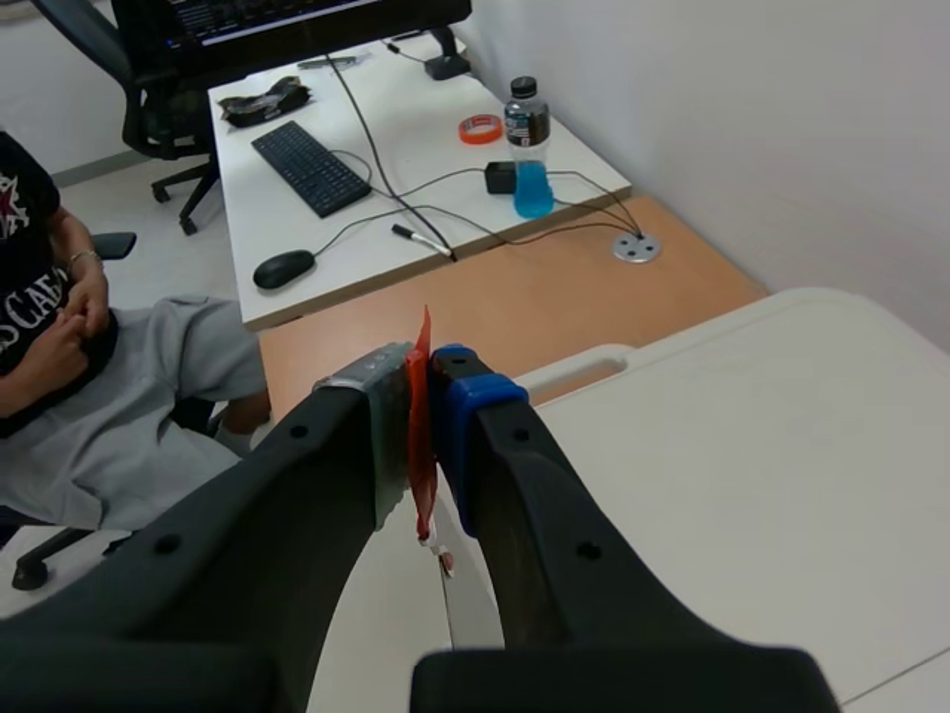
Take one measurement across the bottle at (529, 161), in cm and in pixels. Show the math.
Physical size ≈ 22.8 cm
Opposite edges: (526, 77), (531, 217)
Size in the image = √((531 - 526)² + (217 - 77)²) = 140 px
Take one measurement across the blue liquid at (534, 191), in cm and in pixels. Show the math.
Physical size ≈ 9.1 cm
Opposite edges: (534, 162), (534, 217)
Size in the image = 217 - 162 = 55 px
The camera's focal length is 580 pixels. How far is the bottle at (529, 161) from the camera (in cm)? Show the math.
Depth = focal length × physical size / size in the image = 580 × 22.8 / 140 = 94.5 cm
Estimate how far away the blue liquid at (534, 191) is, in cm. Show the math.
Depth = focal length × physical size / size in the image = 580 × 9.1 / 55 = 96.0 cm
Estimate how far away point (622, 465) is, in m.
0.425
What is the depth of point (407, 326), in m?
0.875
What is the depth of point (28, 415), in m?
1.014
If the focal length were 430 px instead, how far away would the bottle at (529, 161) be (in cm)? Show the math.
Depth = focal length × physical size / size in the image = 430 × 22.8 / 140 = 70.0 cm
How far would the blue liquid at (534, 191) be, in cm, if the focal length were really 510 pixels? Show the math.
Depth = focal length × physical size / size in the image = 510 × 9.1 / 55 = 84.4 cm
